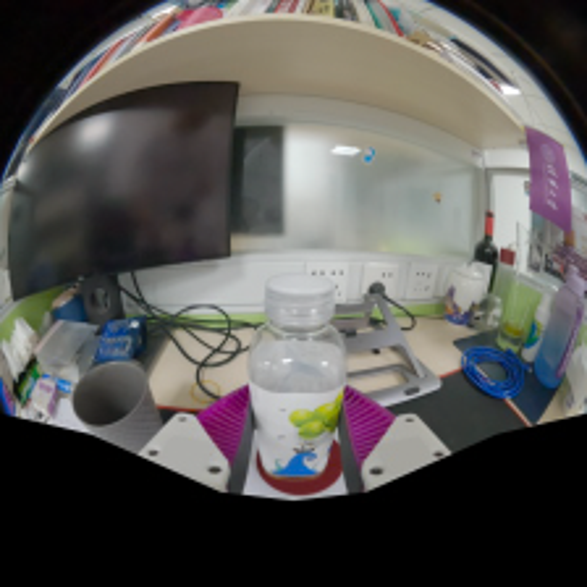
The straight-line distance between the worktop seen at (x=433, y=394) and the surface at (x=216, y=276) is 0.414 metres.
In camera coordinates, the surface at (x=436, y=192) has a depth of 0.420 metres.
Relative to the camera, the worktop seen at (x=433, y=394) sits at a depth of 0.252 metres.
Looking at the surface at (x=216, y=276) and the surface at (x=134, y=391), what sits nearer the lens is the surface at (x=134, y=391).
Between the surface at (x=119, y=341) and the surface at (x=127, y=289), the greater distance from the camera belongs to the surface at (x=127, y=289).
As for the surface at (x=302, y=318) and the surface at (x=255, y=213), the farther away is the surface at (x=255, y=213).
The real-world distance between the surface at (x=119, y=341) and the surface at (x=127, y=289) is approximately 0.143 metres.
The direct distance between the surface at (x=302, y=318) and the surface at (x=436, y=192) works out to 0.519 metres.
